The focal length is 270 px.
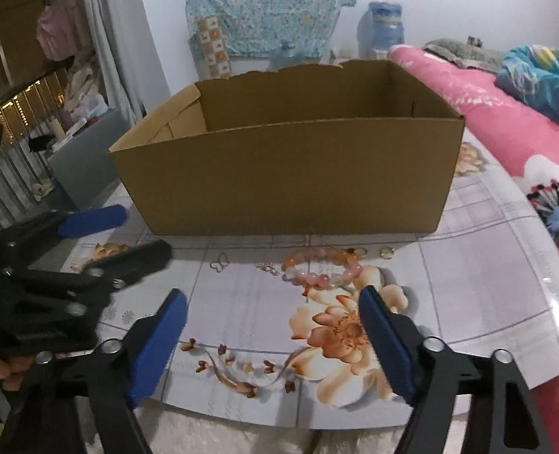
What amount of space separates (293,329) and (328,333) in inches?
0.97

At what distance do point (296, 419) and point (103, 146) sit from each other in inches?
65.09

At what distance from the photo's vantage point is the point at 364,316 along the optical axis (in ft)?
0.340

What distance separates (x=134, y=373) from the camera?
6.1 cm

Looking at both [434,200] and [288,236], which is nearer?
[434,200]

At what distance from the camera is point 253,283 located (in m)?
0.214

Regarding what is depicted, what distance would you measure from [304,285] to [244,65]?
215.4 cm

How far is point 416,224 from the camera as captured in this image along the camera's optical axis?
0.684 ft

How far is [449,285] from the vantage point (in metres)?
0.173

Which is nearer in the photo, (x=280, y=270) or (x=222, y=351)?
(x=222, y=351)

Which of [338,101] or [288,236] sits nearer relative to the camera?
[288,236]

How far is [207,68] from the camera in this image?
1805 mm

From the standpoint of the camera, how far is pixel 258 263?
0.227 meters

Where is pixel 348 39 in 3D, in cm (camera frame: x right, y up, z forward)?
(53.3, 142.3, 161.4)

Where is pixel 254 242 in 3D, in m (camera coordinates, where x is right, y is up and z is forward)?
(-0.023, -0.014, 0.245)

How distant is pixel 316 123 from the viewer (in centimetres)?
15.6

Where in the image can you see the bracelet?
(322, 271)

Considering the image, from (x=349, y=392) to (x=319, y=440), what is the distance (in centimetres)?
3.8
